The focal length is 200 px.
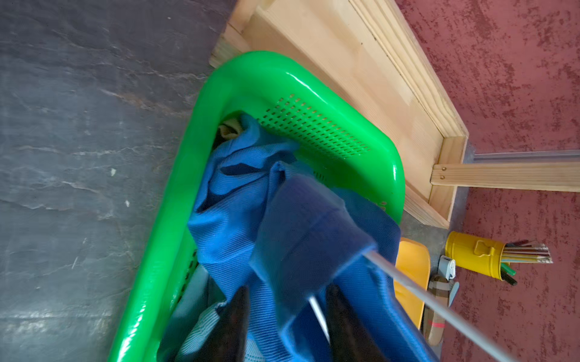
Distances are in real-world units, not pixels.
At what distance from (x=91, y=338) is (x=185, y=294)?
8.0 centimetres

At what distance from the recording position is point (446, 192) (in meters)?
0.491

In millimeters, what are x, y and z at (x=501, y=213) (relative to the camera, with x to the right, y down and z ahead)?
(667, 99, 635)

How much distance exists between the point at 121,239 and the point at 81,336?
0.266 ft

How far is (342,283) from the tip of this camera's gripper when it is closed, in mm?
29

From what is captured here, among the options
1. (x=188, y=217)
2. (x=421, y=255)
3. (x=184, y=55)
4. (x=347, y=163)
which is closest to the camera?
(x=188, y=217)

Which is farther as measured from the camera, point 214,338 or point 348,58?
point 348,58

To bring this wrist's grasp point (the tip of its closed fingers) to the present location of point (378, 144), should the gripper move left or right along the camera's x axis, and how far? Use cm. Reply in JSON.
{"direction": "right", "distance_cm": 10.9}

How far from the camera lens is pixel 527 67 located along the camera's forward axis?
37.3 centimetres

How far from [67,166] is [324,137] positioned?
0.797ft

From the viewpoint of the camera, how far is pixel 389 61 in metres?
0.394

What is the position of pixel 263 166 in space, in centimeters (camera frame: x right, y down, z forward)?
(-2.5, -1.3, 21.0)

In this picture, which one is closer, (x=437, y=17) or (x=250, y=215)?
(x=250, y=215)

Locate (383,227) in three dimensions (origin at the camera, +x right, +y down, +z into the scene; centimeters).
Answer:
(12.1, 5.8, 25.9)

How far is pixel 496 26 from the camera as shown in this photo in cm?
33.0

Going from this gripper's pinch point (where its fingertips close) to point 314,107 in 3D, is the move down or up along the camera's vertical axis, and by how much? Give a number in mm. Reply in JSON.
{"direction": "up", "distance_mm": 116}

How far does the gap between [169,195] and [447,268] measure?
0.701 metres

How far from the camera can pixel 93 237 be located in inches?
7.06

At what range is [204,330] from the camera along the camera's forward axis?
0.168 metres

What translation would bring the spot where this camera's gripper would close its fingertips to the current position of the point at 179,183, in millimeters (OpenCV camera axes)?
(-68, -48, 32)

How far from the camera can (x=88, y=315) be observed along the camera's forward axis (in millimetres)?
180

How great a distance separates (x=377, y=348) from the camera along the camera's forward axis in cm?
6.1

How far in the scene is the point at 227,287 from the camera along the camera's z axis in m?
0.180

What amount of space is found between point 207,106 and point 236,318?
4.56 inches

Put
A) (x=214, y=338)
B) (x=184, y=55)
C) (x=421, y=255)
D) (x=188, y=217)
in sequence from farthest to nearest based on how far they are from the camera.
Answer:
(x=421, y=255) → (x=184, y=55) → (x=188, y=217) → (x=214, y=338)

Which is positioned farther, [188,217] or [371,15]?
[371,15]

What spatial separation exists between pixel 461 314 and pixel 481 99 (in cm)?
59.8
